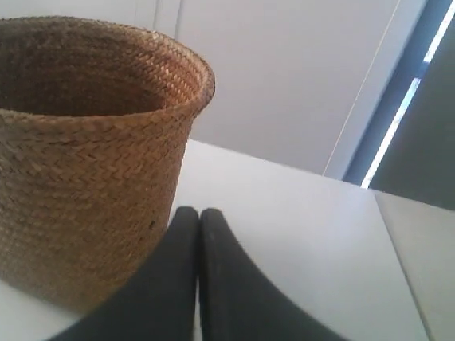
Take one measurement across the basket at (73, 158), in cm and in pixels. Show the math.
True span ≈ 29.6 cm
Edge pixels: (2, 279), (94, 21)
Span in the image = √((94 - 2)² + (279 - 21)²) = 274 px
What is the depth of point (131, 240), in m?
0.363
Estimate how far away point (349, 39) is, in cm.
91.9
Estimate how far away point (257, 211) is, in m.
0.606
